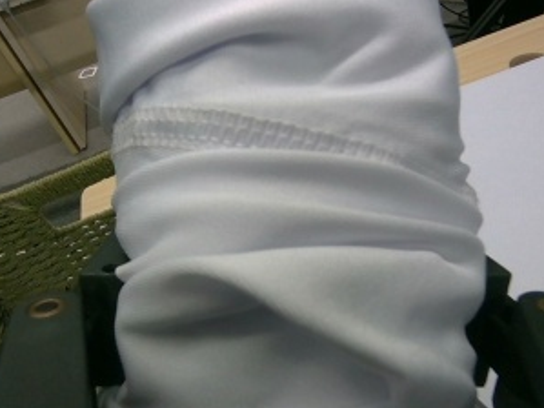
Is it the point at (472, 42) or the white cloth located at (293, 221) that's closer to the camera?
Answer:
The white cloth located at (293, 221).
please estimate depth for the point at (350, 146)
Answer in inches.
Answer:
Roughly 2.6 inches.
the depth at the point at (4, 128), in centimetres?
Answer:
Roughly 209.8 centimetres.
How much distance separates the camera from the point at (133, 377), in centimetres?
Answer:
Roughly 6.7 centimetres.
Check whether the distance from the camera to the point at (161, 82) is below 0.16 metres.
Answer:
Yes.
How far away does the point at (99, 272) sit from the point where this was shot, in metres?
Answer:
Roughly 0.076 metres.
